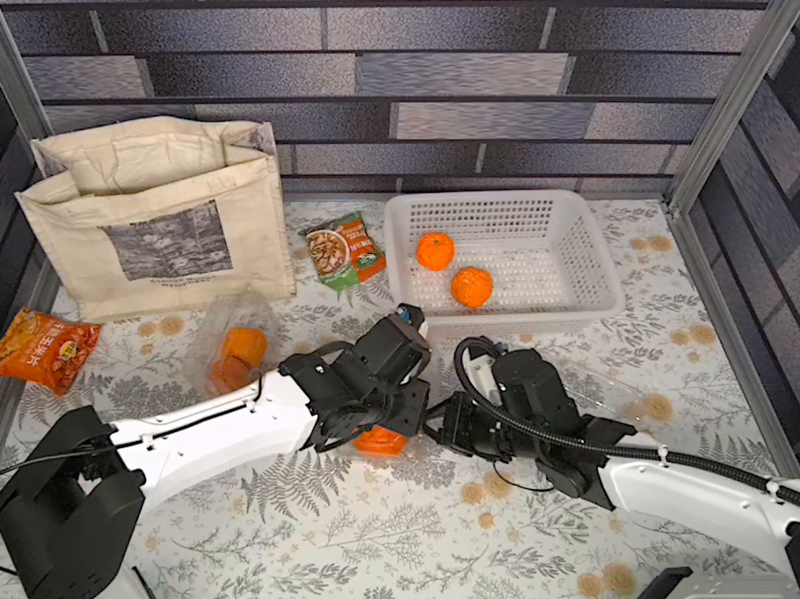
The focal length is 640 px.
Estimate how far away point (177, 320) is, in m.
1.066
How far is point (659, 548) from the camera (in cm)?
83.2
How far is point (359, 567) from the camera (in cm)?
81.9
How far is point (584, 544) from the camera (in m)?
0.837
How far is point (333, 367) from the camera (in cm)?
66.3
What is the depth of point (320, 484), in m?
0.888
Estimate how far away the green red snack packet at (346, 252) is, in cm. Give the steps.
Actual size ≈ 12.6 cm
Edge pixels: (330, 222), (361, 283)
Size in the image = √((361 - 330)² + (283 - 222)²) = 68 px
Distance = focal length · actual size / size in the image = 640 · 12.6 / 68 = 118.6 cm
